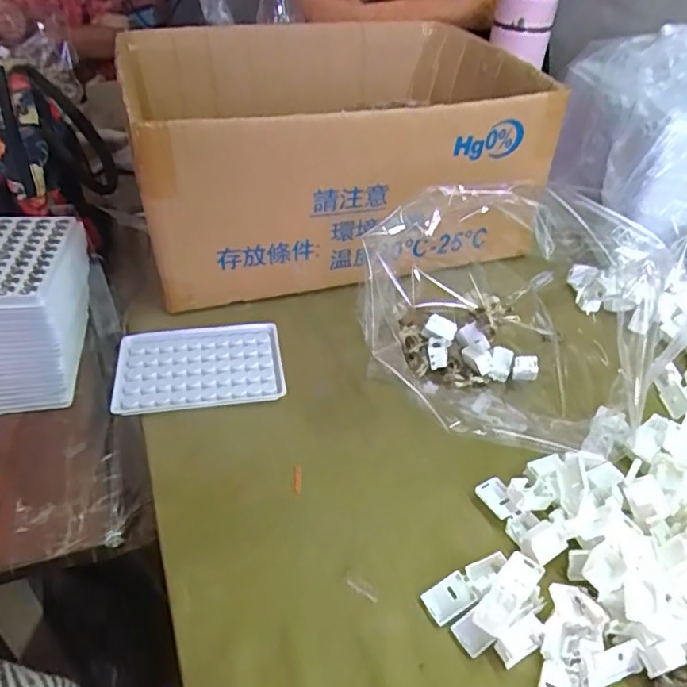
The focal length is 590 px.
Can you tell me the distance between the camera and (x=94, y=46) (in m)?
1.315

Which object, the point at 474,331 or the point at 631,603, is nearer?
the point at 631,603

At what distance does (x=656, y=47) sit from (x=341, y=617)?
58.8cm

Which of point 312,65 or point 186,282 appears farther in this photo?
point 312,65

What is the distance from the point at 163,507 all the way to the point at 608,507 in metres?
0.284

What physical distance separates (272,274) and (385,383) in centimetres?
15.1

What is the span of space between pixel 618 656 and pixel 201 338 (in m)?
0.369

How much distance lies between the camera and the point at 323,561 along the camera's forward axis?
35.7cm

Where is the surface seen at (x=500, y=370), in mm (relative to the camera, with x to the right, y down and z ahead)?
(128, 22, 483)

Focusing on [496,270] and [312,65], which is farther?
[312,65]

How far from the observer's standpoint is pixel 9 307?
43.2cm

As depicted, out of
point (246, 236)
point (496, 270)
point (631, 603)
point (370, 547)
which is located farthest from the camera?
point (496, 270)

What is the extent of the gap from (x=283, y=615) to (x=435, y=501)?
125mm

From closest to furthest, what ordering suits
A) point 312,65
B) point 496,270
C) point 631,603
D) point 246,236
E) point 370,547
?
point 631,603, point 370,547, point 246,236, point 496,270, point 312,65

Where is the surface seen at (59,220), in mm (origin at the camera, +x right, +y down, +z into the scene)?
(-244, -105, 512)

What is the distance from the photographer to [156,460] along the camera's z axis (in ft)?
1.378

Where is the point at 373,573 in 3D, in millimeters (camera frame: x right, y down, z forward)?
(18, 138, 354)

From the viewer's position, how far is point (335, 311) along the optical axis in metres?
0.553

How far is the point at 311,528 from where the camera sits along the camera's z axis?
1.239 ft

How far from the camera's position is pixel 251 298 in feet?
1.806

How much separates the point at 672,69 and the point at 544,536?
0.453 metres

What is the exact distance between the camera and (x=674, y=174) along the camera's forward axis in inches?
20.96

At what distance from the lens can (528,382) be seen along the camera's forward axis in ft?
1.633
